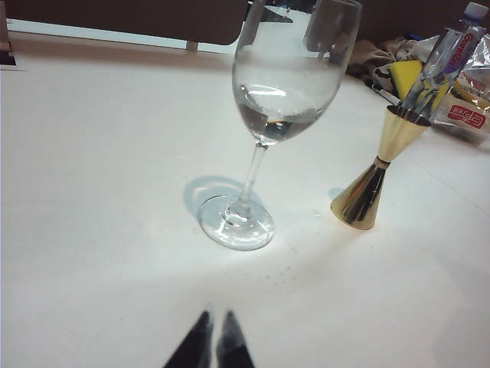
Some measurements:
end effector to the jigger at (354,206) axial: 0.249 meters
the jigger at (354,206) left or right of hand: right
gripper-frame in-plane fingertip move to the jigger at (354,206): 0.117 meters to the right and 0.120 meters down
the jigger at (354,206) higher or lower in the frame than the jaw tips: higher
